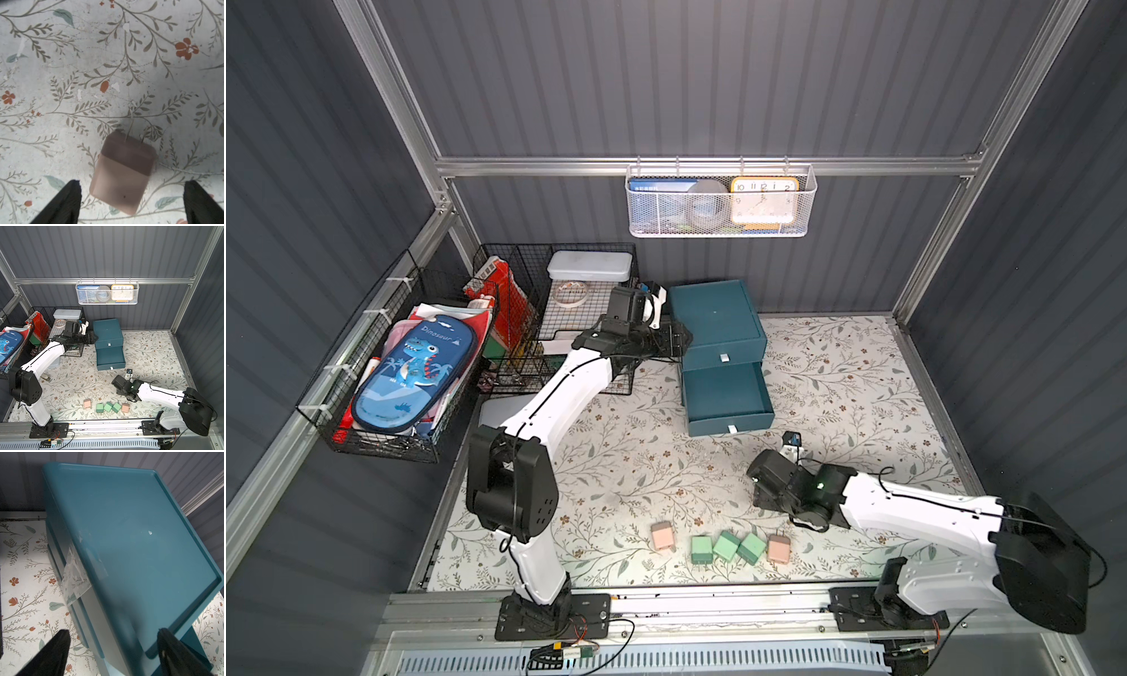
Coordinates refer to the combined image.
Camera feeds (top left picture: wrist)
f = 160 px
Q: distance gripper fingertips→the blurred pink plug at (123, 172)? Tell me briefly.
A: Close to 21 millimeters.
